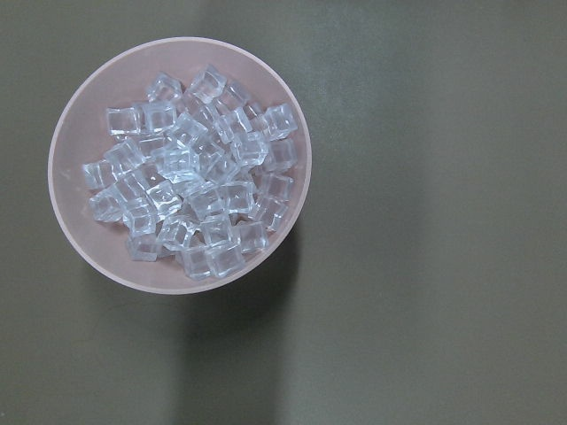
The 3D distance between the pink bowl near <56, 167> and point <174, 103> comes to 10.9 centimetres.
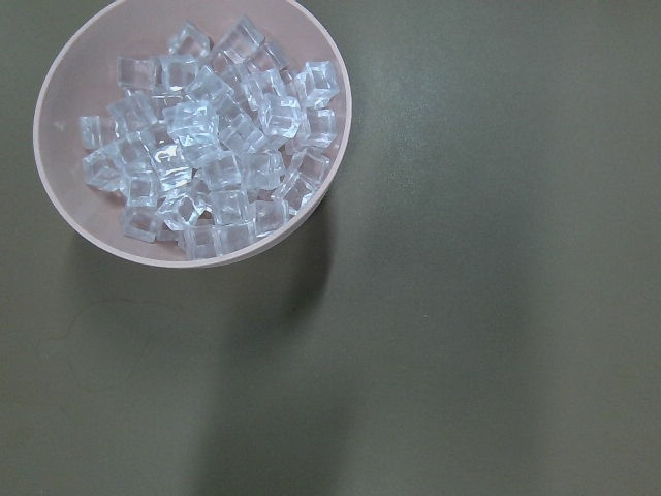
The 3D distance between point <85, 97> and the ice near <207, 145> comes to 9.4 centimetres.
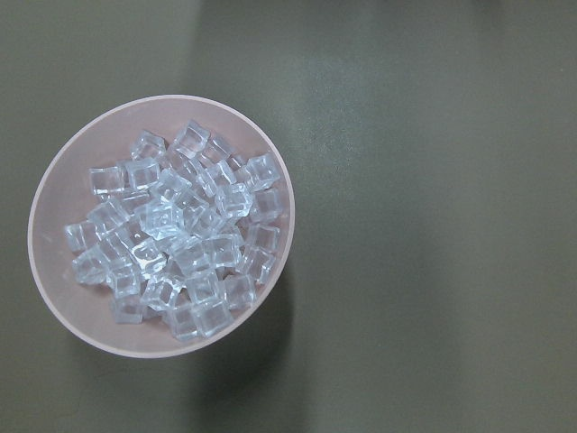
The 3D distance between the ice near <175, 236> and point <394, 67> comes to 28.7 centimetres.
